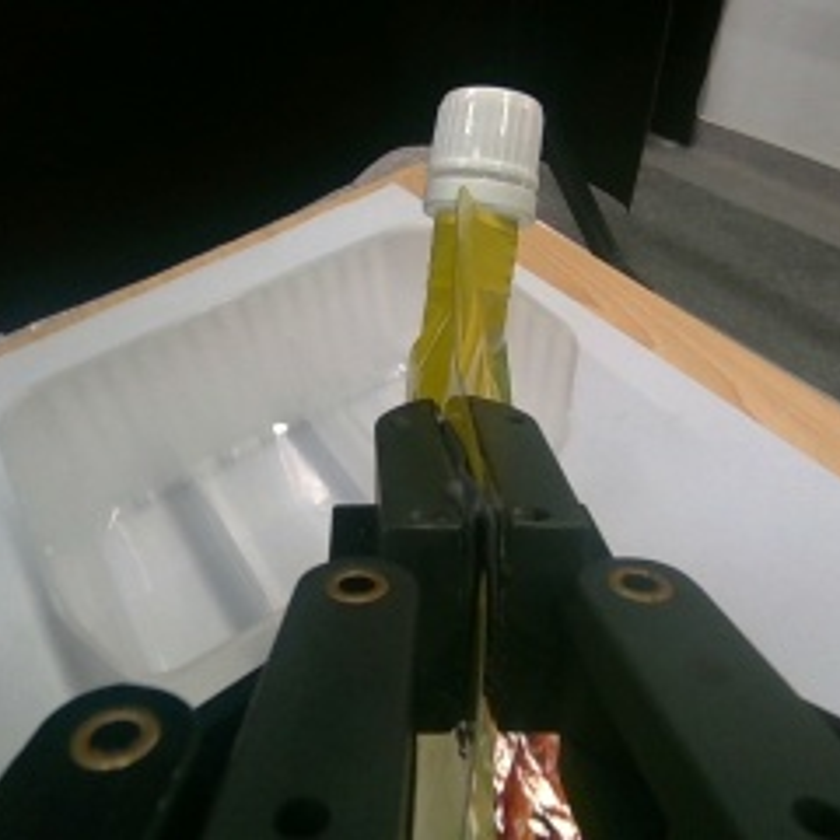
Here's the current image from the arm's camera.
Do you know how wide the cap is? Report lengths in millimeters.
The cap measures 19 millimetres across.
